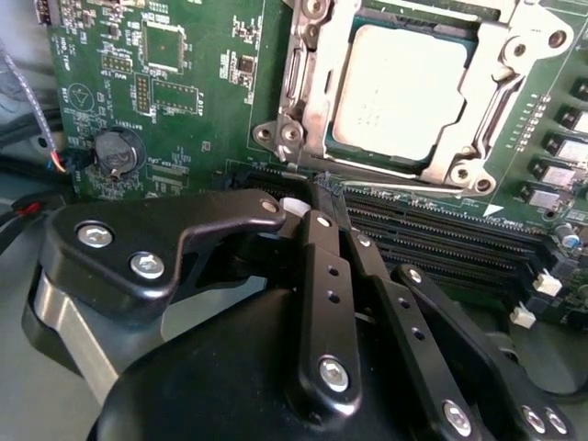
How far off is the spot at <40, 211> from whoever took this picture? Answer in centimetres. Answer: 17.5
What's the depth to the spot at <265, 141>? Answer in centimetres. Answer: 15.6
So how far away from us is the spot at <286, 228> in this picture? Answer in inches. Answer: 4.6
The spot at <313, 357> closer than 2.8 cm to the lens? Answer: Nope.
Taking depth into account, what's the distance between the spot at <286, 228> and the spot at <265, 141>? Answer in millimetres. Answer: 54
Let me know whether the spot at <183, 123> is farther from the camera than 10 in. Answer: Nope.
